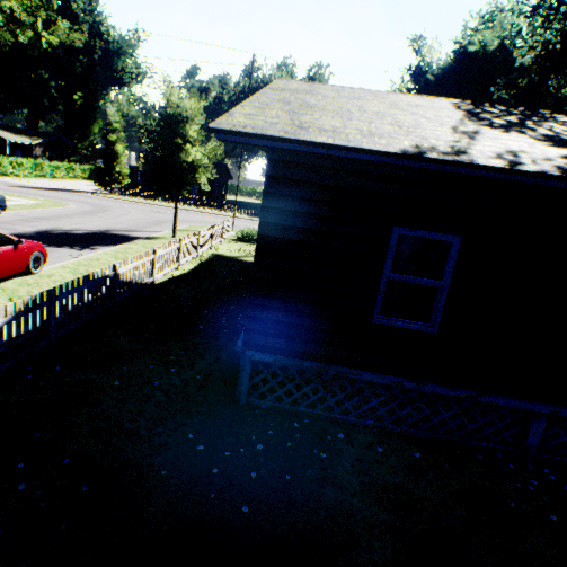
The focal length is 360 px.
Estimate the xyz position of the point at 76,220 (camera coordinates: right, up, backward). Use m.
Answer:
(-12.78, 3.88, -21.41)

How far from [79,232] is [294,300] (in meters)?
16.5

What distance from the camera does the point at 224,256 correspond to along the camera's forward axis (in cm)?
1808

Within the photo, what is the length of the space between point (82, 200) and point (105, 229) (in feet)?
47.6

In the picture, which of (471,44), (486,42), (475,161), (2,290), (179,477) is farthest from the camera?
(471,44)

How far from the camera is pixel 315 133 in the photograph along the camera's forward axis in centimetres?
446

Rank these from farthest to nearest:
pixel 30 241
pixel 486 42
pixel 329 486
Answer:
pixel 486 42 > pixel 30 241 > pixel 329 486

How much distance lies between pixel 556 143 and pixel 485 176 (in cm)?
264

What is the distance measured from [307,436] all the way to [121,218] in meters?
23.3

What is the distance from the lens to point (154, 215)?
28403mm

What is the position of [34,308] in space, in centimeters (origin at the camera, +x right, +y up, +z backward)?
(-462, -45, -650)

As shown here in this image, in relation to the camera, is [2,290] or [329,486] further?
[2,290]

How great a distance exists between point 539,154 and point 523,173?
1.11 metres

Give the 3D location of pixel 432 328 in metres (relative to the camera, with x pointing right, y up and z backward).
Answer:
(2.40, -0.72, -6.04)

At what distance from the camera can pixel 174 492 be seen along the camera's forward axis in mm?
4633

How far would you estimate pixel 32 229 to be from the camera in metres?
17.3

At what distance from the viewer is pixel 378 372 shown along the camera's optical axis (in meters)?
6.27

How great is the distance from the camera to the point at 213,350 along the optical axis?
8.39 meters

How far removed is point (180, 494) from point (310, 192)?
14.8 ft

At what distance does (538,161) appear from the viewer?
14.8ft

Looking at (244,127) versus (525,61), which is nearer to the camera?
(244,127)

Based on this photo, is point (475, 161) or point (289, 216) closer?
point (475, 161)

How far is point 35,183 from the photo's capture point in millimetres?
39966
